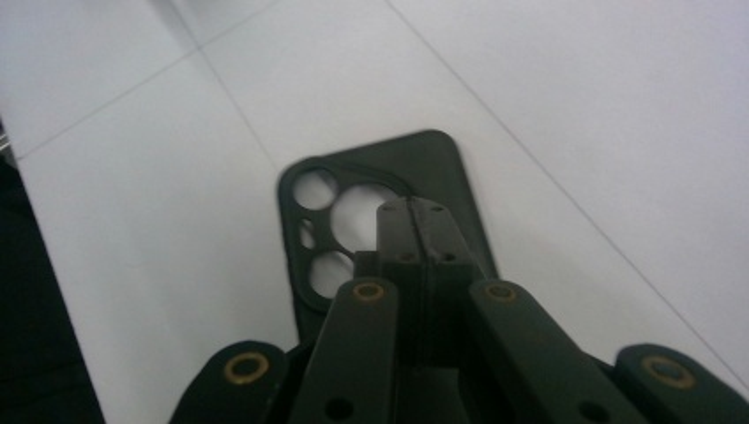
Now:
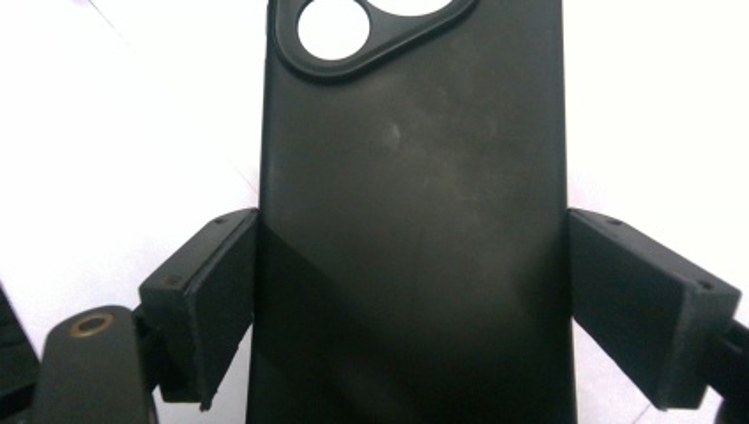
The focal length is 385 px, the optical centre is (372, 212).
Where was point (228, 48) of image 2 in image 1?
[325, 94]
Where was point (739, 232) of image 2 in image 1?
out of view
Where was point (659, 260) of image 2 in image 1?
on the gripper
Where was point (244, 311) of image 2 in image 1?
on the gripper
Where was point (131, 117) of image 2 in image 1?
[215, 162]
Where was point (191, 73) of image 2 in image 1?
[282, 119]
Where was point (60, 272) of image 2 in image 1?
[132, 328]
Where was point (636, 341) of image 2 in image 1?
on the gripper
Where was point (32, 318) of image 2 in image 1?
[101, 374]
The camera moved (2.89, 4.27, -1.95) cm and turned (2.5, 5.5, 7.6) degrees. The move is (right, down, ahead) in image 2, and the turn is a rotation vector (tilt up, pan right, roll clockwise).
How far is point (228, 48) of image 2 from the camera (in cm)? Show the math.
Same point in image 1: (325, 94)
Lens distortion: small
Corrected for the turn = (325, 94) rotated by (-2.5, -5.5, -7.6) degrees = (274, 120)
Parallax in y = 120 − 48 = 72 px
Pixels from centre = 120 − 212 = -92 px
Depth = (focal length × move down − pixels from centre × move ahead) / parallax = (385 × 4.27 − (-92) × (-1.95)) / 72 = (1643.95 − 179.4) / 72 = 1464.55 / 72 = 20.3 cm
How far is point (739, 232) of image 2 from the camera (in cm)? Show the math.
Same point in image 1: out of view, so can't triangulate
Depth ≈ 15.2 cm
